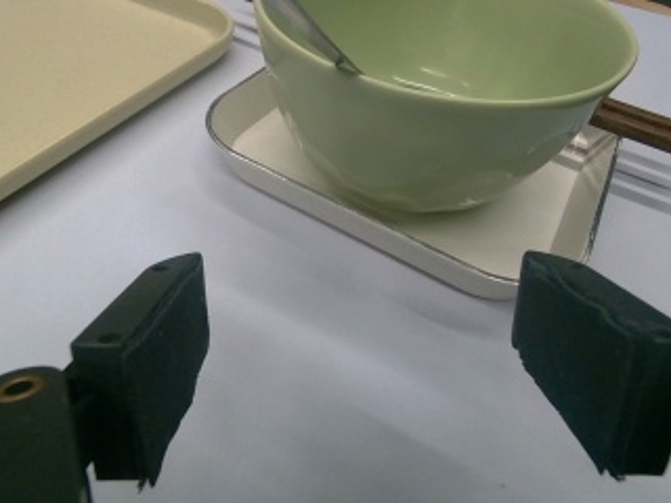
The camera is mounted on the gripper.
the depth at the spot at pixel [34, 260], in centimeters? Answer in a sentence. The spot at pixel [34, 260] is at a depth of 14.4 cm.
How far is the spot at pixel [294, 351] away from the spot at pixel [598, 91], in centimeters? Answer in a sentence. A string stretched from the spot at pixel [294, 351] to the spot at pixel [598, 91] would measure 10.9 cm.
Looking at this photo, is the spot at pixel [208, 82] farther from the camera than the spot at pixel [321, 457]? Yep.
